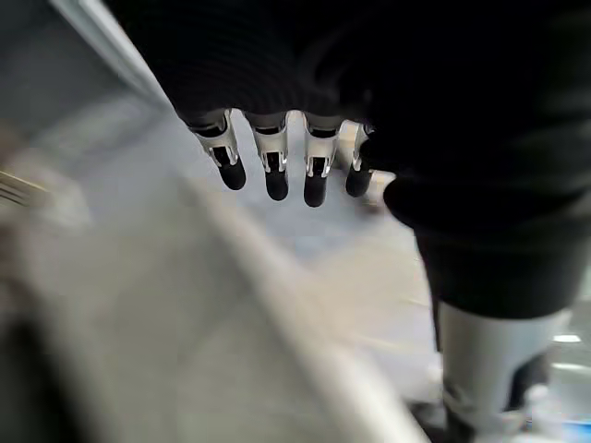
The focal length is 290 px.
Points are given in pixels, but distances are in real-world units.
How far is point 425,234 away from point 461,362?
2.06 inches

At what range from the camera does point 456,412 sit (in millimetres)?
117

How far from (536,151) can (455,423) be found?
122 mm

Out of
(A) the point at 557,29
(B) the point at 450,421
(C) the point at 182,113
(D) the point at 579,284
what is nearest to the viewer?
(A) the point at 557,29

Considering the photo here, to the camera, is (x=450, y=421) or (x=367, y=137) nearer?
(x=367, y=137)

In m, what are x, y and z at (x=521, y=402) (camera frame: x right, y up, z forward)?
(0.078, -0.058, 0.101)

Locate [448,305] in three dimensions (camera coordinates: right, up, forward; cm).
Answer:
(3.9, -1.8, 7.7)

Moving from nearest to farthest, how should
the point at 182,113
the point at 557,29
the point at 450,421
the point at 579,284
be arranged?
the point at 557,29, the point at 579,284, the point at 182,113, the point at 450,421

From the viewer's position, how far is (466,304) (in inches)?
2.80

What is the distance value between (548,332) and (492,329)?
0.035 feet

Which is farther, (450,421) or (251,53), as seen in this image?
(450,421)

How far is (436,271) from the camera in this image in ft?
0.250

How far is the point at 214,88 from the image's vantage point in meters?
0.071

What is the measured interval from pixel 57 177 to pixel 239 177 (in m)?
0.850

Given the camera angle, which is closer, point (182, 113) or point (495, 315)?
point (495, 315)

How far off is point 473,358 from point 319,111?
8.5 centimetres

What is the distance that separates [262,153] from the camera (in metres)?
0.154

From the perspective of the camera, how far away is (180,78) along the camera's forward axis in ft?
0.222

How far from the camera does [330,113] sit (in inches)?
2.84

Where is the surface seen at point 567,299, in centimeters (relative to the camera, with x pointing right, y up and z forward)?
(5.7, -1.3, 6.2)

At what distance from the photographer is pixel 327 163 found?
0.159 m

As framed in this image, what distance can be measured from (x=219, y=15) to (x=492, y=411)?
14.4 cm

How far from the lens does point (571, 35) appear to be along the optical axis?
36 mm
